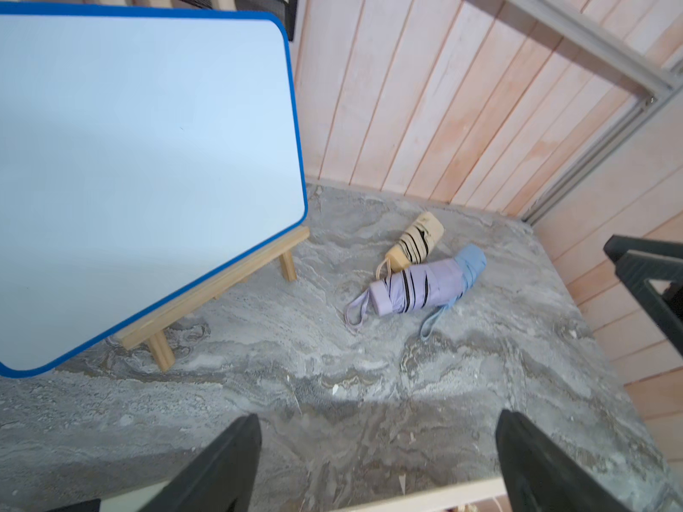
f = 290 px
> Quick check: the small wooden easel at pixel column 200, row 292 or the lilac umbrella at pixel column 419, row 288, which is closer to the claw?
(A) the lilac umbrella
(B) the small wooden easel
B
> Give the along-axis distance from the fingertip plane to the cream striped umbrella at pixel column 415, row 242.
(A) 57.9 inches
(B) 16.4 inches
(C) 30.8 inches
(D) 108.8 inches
B
> For alignment with the cream striped umbrella at pixel column 415, row 242, is a rightward move of the end effector required?
(A) Yes
(B) No
A
